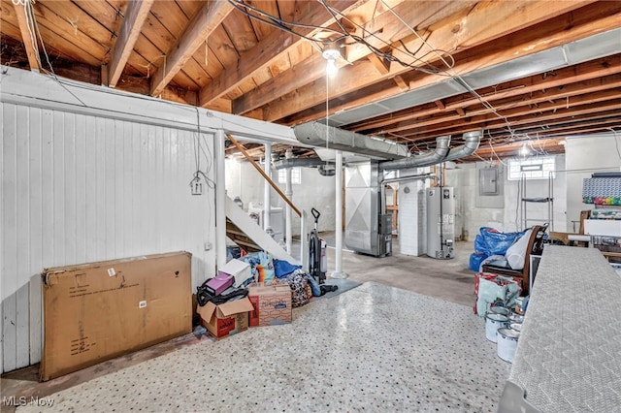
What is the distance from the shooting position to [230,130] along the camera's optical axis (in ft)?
10.5

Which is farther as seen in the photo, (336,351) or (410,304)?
(410,304)

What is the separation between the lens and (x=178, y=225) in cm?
285

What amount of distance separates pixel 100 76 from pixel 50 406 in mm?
2602

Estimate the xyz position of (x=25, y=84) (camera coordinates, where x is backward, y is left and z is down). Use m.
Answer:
(-2.04, 2.13, -0.91)

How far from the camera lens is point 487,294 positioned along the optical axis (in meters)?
2.87

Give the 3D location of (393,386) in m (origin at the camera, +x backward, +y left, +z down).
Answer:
(-1.88, -0.57, 1.24)

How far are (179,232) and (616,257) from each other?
15.0ft

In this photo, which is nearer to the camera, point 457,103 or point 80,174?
point 80,174

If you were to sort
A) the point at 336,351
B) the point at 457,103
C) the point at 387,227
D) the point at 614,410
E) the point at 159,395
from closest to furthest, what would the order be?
the point at 614,410, the point at 159,395, the point at 336,351, the point at 457,103, the point at 387,227

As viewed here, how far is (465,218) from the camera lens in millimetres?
8320

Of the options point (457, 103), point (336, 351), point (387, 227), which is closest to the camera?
point (336, 351)

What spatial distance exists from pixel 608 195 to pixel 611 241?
45.6 inches

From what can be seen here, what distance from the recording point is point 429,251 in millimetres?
6117

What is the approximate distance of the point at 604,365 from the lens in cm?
60

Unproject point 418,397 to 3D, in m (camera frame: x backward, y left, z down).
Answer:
(-1.79, -0.71, 1.25)

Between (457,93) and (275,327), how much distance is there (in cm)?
295

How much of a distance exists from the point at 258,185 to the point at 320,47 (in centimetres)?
658

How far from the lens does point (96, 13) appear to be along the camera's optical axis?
1.77m

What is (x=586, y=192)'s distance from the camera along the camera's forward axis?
385 cm

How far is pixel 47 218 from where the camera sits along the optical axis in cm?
219

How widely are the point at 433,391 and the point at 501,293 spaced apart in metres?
1.46

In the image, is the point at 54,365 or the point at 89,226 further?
the point at 89,226
